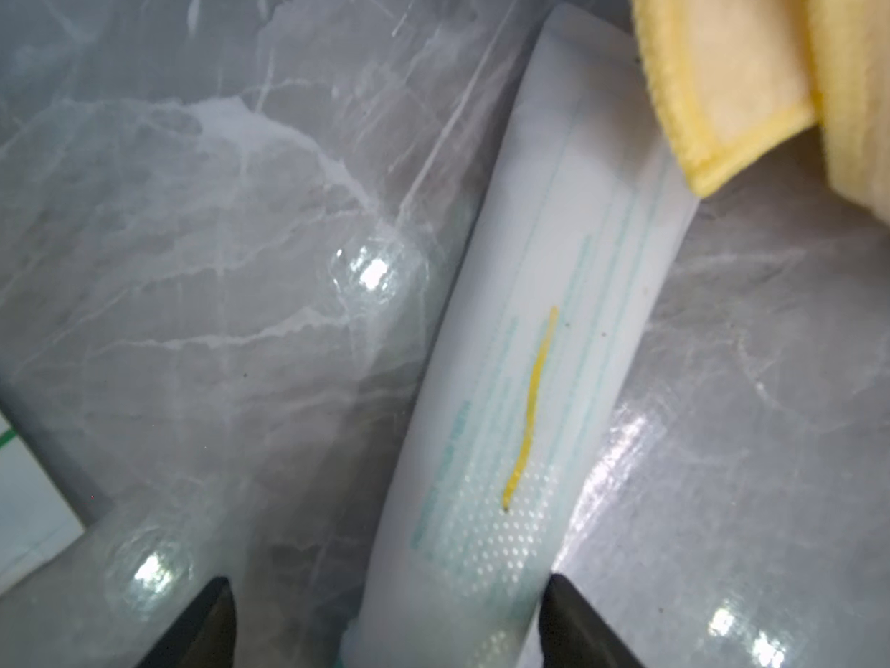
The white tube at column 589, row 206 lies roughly 3.3 inches from the fingertips.
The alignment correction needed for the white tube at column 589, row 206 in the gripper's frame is 1.5 inches right and 2.6 inches up.
